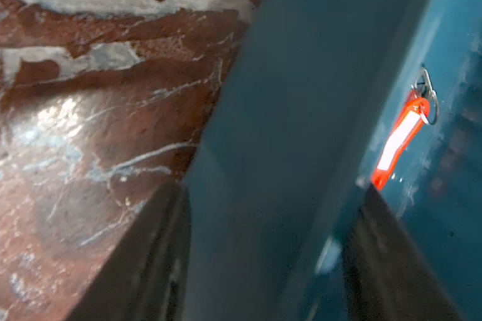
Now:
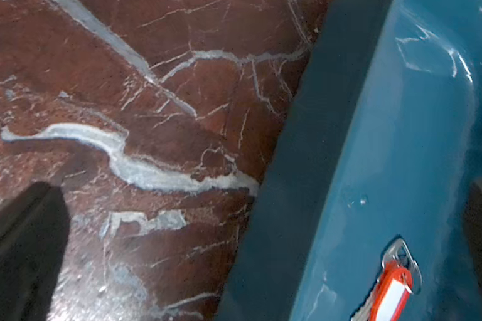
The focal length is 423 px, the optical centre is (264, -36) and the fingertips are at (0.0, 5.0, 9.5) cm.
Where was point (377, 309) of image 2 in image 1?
[387, 141]
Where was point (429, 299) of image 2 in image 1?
[442, 128]
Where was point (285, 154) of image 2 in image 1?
out of view
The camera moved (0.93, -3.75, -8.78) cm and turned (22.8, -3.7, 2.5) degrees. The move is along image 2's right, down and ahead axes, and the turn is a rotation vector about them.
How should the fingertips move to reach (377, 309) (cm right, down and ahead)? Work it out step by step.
In image 1: (387, 141)
Lens distortion: small
Without the rotation = (387, 141) rotated by (-22.8, 3.7, -2.5) degrees = (477, 395)
Parallax in x = 477 - 377 = 100 px
Pixels from centre = 477 - 264 = 213 px
Depth = (focal length × move right - pixels from centre × move ahead) / parallax = (423 × 0.93 - 213 × (-8.78)) / 100 = (393.39 - (-1870.14)) / 100 = 2263.53 / 100 = 22.6 cm
Right of the camera ≈ 6.1 cm
Down from the camera ≈ 17.3 cm
From the fingertips = (right, down, depth) - fingertips = (6.1, 17.3, 22.6) - (0.0, 5.0, 9.5) = (6.1, 12.3, 13.1) cm
Between the fingers? no
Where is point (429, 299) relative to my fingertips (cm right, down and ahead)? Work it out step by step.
In image 1: (442, 128)
Lens distortion: small
Without the rotation = (442, 128) rotated by (-22.8, 3.7, -2.5) degrees = (549, 372)
Parallax in x = 549 - 429 = 120 px
Pixels from centre = 549 - 264 = 285 px
Depth = (focal length × move right - pixels from centre × move ahead) / parallax = (423 × 0.93 - 285 × (-8.78)) / 120 = (393.39 - (-2502.3)) / 120 = 2895.69 / 120 = 24.1 cm
Right of the camera ≈ 9.4 cm
Down from the camera ≈ 18.0 cm
From the fingertips = (right, down, depth) - fingertips = (9.4, 18.0, 24.1) - (0.0, 5.0, 9.5) = (9.4, 13.0, 14.6) cm
Between the fingers? no
